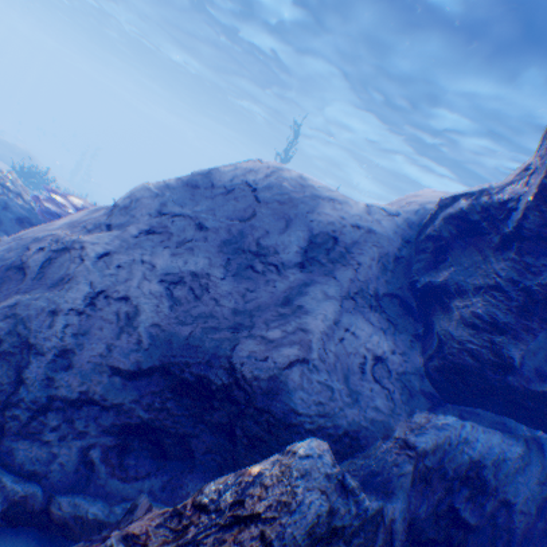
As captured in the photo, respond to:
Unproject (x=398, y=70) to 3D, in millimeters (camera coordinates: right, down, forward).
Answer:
(4242, -7128, 16489)

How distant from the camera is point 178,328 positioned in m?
4.46

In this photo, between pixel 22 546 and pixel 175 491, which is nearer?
pixel 22 546

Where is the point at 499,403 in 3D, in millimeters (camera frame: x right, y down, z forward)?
(2218, 1331, 4627)

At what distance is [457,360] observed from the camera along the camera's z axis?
4595 millimetres

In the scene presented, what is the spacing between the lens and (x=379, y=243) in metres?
5.27

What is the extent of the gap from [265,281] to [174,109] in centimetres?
5287

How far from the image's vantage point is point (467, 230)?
511 centimetres

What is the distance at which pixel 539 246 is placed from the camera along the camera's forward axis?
14.8 feet

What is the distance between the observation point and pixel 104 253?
185 inches

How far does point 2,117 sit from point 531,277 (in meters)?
79.4

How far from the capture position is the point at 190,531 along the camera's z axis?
8.35 feet

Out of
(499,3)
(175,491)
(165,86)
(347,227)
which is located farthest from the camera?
(165,86)

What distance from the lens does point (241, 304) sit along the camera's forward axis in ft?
15.4

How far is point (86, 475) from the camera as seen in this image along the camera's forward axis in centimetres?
399

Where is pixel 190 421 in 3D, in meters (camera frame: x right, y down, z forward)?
(-0.90, 1.58, 4.40)

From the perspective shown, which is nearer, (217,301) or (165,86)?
(217,301)

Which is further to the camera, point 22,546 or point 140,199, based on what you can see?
point 140,199

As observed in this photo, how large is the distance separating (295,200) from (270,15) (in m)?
15.1

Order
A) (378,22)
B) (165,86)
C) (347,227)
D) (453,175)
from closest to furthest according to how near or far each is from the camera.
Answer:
(347,227) < (378,22) < (453,175) < (165,86)

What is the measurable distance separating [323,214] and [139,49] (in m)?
34.8

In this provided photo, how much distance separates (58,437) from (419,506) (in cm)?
340

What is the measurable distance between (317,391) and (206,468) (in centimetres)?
154
